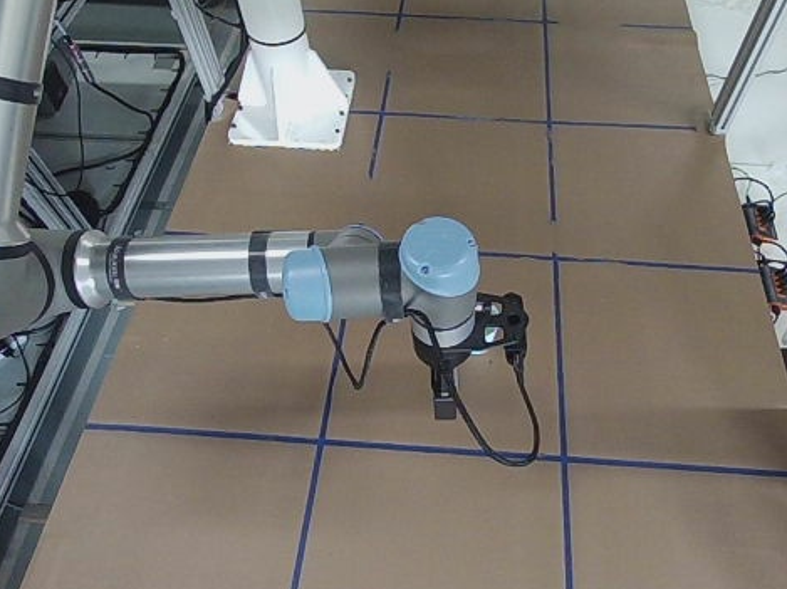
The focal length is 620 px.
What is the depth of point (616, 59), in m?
1.62
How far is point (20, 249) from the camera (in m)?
0.61
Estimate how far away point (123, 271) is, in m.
0.71
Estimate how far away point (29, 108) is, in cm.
58.8
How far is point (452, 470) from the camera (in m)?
1.00
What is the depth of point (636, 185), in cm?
135.4
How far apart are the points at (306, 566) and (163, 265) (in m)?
0.50
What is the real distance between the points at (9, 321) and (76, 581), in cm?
49.9
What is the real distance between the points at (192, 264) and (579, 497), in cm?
67.6
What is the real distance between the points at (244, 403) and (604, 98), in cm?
108.4
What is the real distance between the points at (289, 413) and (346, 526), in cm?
21.3
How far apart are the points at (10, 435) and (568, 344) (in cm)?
163.4
